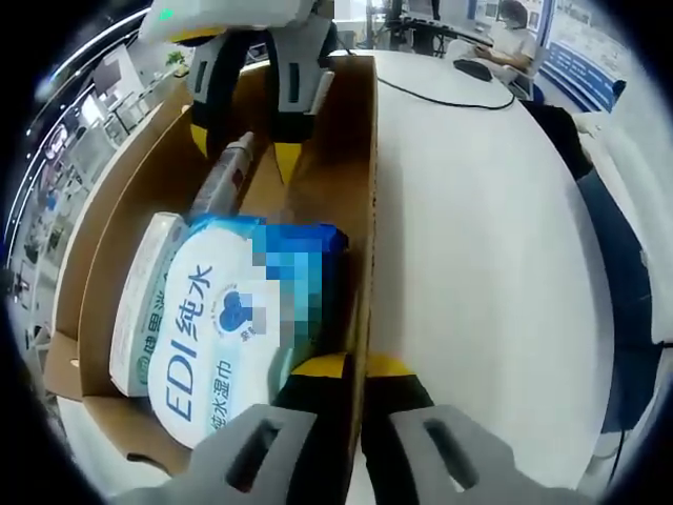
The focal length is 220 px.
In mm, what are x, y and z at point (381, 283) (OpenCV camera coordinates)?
(21, 19, 146)

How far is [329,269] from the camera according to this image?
10.1 cm

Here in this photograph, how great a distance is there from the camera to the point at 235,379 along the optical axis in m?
0.07

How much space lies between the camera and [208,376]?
0.07 metres

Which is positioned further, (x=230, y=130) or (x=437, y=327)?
(x=230, y=130)

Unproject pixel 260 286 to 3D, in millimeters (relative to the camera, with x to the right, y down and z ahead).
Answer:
(-35, 12, 81)

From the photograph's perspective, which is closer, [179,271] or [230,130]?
[179,271]

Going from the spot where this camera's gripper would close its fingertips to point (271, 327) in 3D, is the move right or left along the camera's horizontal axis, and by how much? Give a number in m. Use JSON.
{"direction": "left", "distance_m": 0.026}

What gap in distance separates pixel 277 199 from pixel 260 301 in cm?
11.8

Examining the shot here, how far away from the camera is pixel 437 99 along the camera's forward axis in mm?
253

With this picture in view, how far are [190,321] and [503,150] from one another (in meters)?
0.33

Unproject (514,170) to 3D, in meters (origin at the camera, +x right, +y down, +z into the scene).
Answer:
(0.190, -0.097, 0.189)

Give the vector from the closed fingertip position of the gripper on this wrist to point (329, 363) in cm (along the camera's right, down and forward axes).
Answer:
(-0.6, -0.5, -3.9)

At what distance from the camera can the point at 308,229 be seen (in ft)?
0.34

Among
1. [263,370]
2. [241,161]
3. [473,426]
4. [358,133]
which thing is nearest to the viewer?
[473,426]

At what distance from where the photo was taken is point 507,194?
0.571ft

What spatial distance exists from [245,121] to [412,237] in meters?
0.20

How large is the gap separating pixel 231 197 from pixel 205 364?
142mm

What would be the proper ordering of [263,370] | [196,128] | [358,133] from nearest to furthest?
[263,370] → [196,128] → [358,133]

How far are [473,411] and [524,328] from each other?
0.07m

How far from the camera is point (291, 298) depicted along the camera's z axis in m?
0.08

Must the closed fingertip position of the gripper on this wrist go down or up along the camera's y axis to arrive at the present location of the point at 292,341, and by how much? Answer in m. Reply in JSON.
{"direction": "up", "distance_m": 0.018}

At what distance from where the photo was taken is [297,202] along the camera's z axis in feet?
0.56

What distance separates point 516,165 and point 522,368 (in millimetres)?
220

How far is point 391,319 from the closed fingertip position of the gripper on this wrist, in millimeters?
33

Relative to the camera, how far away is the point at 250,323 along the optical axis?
0.245ft

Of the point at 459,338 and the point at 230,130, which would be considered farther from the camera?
the point at 230,130
